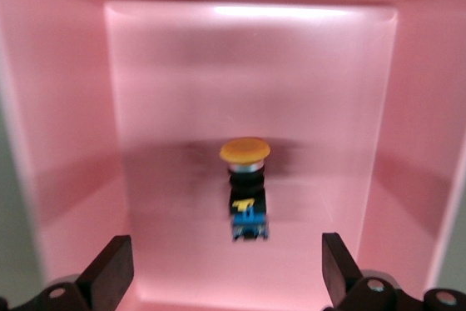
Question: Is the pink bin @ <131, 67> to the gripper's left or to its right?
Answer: left

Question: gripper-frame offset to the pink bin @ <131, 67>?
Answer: 3.2 in to the left, 3.7 in up, 4.1 in forward

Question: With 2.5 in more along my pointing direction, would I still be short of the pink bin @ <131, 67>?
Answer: yep

